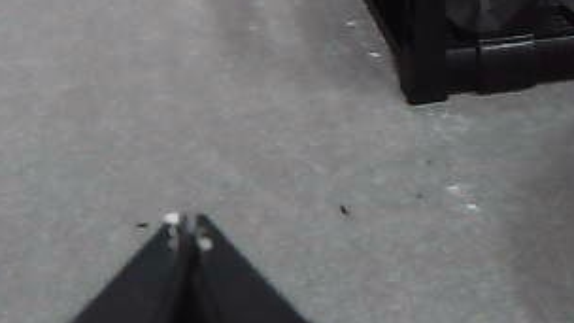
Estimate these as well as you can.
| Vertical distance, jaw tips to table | 12 centimeters. |
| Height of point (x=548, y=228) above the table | 0 centimeters. |
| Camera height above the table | 21 centimeters. |
